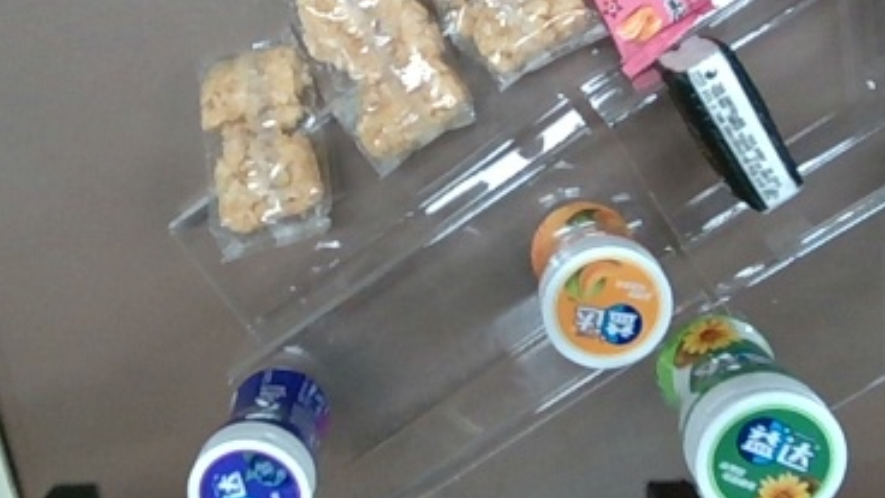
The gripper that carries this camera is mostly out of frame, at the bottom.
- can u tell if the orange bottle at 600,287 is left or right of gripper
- right
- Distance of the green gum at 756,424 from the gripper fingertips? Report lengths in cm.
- roughly 21.7 centimetres
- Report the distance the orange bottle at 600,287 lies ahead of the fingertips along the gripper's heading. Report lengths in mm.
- roughly 230 millimetres
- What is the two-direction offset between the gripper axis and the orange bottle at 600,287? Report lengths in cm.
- right 7.5 centimetres / down 2.4 centimetres
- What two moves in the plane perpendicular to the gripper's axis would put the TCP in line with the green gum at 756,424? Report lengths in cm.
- right 12.1 centimetres / down 5.9 centimetres
